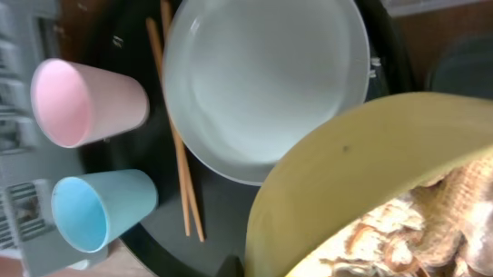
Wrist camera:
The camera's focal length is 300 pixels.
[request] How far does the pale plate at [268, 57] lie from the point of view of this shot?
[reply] 26.1 centimetres.
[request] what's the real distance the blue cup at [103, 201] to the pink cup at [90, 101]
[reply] 8.9 centimetres.
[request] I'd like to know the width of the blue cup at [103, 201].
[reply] 6.8 centimetres.
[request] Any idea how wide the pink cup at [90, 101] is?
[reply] 7.2 centimetres.
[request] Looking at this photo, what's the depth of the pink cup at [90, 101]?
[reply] 24.5 centimetres.
